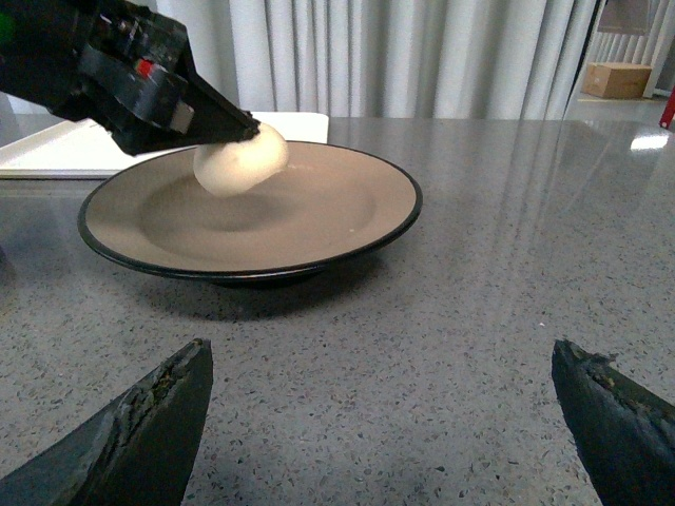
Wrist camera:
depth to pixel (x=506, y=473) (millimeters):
164
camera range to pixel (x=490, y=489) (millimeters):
159
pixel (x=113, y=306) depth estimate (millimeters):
255
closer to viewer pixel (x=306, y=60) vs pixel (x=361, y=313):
pixel (x=361, y=313)
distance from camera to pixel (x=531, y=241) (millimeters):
333
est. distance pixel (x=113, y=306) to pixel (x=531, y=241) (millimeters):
304
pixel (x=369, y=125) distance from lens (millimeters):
648
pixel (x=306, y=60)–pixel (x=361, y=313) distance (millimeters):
531
